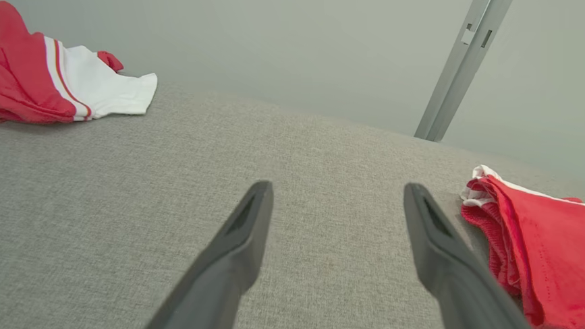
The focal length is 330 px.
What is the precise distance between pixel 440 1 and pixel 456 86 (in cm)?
18.3

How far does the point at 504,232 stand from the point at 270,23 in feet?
1.924

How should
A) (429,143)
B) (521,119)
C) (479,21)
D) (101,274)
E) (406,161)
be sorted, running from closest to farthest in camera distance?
(101,274) < (406,161) < (429,143) < (479,21) < (521,119)

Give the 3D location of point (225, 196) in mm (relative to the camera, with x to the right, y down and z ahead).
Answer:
(-52, 25, 263)

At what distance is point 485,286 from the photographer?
64 millimetres

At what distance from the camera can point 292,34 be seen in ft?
2.221

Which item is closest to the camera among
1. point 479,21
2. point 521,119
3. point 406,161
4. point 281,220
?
point 281,220

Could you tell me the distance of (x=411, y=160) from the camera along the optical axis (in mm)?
373

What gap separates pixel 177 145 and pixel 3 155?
127 mm

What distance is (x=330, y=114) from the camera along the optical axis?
2.486 ft

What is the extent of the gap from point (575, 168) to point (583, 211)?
0.666 metres

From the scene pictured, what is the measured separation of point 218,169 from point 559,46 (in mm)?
738

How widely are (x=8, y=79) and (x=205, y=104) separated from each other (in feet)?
0.576

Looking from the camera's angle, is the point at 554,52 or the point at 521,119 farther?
the point at 521,119

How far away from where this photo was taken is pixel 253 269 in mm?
84

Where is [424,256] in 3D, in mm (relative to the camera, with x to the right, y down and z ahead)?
(33, 23, 79)

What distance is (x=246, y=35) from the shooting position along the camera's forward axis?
27.13 inches

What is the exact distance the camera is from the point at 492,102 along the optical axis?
0.702m

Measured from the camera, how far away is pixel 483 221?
0.264m

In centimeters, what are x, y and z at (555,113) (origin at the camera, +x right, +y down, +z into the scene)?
(60.2, -11.9, 69.2)

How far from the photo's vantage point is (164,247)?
0.216m

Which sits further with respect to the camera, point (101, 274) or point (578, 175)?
point (578, 175)

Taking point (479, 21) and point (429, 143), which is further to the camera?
point (479, 21)
